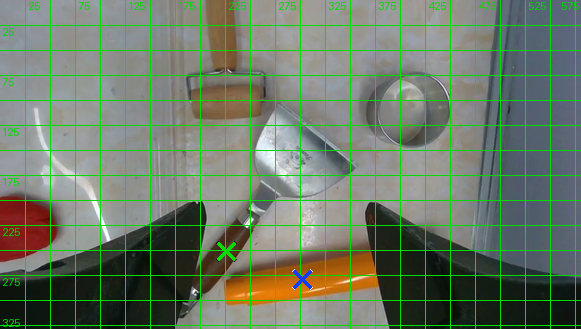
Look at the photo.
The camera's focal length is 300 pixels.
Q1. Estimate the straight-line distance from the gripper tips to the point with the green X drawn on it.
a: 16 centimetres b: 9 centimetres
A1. a

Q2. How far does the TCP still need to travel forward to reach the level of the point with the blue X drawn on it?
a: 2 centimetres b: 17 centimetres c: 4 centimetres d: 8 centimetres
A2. a

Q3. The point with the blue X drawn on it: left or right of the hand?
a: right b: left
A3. a

